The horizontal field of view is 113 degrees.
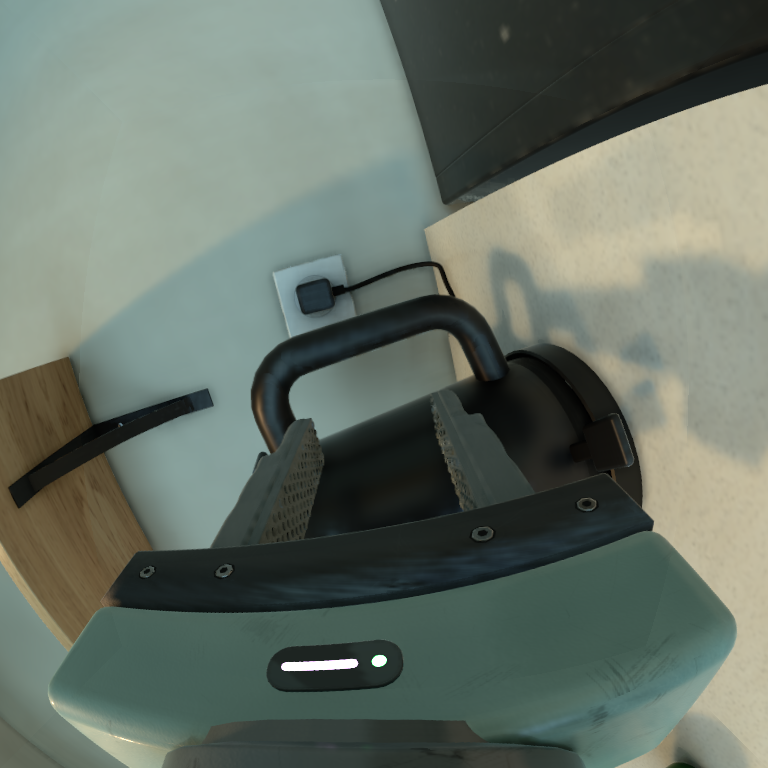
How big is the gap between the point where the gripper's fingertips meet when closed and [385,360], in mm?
304

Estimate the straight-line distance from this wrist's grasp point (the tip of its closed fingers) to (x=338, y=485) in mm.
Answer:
47

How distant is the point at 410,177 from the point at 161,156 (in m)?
0.320

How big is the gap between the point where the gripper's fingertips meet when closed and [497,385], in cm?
9.2

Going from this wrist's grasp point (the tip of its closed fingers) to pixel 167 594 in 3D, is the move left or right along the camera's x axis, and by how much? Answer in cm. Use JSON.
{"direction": "left", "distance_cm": 3.9}

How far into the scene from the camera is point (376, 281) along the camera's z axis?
1.508 feet

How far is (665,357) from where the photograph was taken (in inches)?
6.10

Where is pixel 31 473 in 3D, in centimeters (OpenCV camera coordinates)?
(-36.6, 9.3, 27.7)

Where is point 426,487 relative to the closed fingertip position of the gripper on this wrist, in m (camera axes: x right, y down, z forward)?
(0.027, 0.034, 0.015)

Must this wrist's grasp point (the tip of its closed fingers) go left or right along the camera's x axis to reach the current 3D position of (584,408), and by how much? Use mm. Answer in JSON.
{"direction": "right", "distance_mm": 123}

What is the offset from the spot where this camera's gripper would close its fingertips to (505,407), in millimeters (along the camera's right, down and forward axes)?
(75, -8, 33)

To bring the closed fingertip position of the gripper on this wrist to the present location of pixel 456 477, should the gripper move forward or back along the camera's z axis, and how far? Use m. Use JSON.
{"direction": "back", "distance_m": 0.054}

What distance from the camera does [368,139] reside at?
416mm

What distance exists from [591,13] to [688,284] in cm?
16.7

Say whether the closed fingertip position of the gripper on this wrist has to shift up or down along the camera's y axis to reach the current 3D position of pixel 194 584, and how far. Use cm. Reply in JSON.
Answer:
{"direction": "down", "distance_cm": 1.8}

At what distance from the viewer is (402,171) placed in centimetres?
43.3

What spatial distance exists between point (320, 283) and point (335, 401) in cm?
15.0

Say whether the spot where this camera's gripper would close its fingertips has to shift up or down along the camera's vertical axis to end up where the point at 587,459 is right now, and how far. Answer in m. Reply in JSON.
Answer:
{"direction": "down", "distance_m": 0.019}

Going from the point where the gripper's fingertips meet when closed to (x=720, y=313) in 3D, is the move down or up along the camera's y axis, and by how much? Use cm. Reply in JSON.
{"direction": "up", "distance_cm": 5.0}

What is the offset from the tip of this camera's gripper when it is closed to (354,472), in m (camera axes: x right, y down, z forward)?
(-0.012, 0.028, 0.026)
